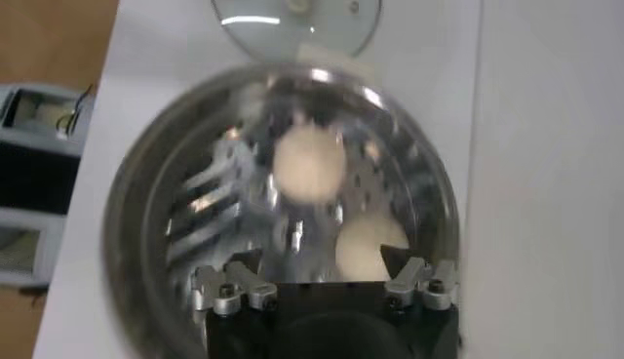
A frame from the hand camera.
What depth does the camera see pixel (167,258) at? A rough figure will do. Looks like 12in.
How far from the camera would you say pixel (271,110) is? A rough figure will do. It's 12in away.
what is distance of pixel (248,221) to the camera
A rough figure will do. Close to 13in.
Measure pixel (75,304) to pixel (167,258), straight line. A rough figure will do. Best guess: 9in.
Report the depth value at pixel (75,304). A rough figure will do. It's 17in away.
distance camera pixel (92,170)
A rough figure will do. Approximately 18in.
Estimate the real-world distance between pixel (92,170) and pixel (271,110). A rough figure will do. roughly 12in
